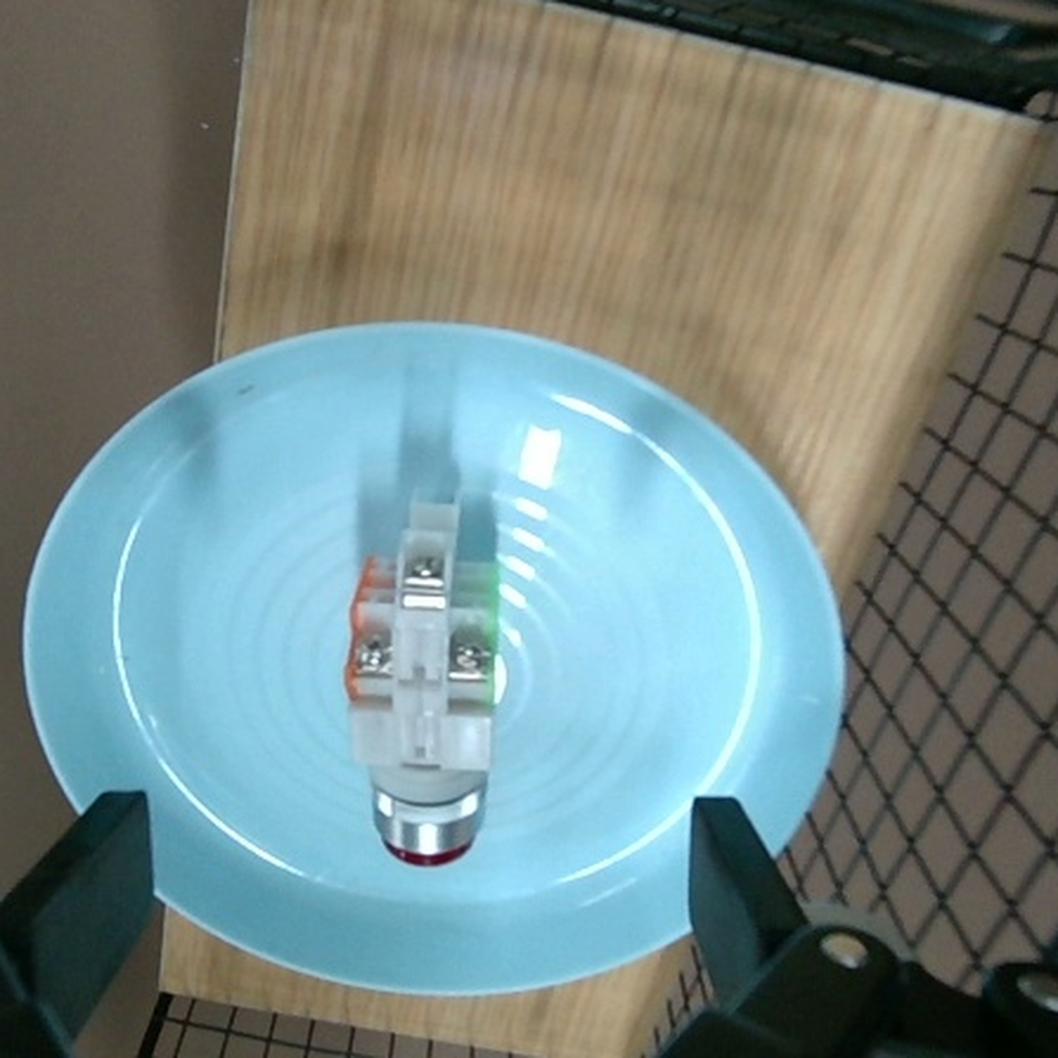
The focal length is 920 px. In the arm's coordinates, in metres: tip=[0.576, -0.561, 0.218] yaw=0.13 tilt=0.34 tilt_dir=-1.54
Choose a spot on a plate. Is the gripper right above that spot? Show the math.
Plate: at (668, 654)
Going straight down, the gripper lands at: (431, 748)
Error right in the picture ≈ 0.053 m
Error up in the picture ≈ 0.000 m
Picture right, in the arm's axes = (cos(yaw), sin(yaw)) = (cos(0.13), sin(0.13)) = (0.992, 0.130)
Picture up, in the arm's axes = (-sin(yaw), cos(yaw)) = (-0.130, 0.992)
Move = error right * picture right + error up * picture up = 0.053 * (0.992, 0.130) + 0.000 * (-0.130, 0.992) = (0.053, 0.007) m
Target = tip + move = (0.576, -0.561) + (0.053, 0.007) = (0.629, -0.554) m
Distance to move = sqrt(0.053^2 + 0.007^2) = 0.053 m
Lined up (within 0.02 m)? 0.053 >= 0.02, so no
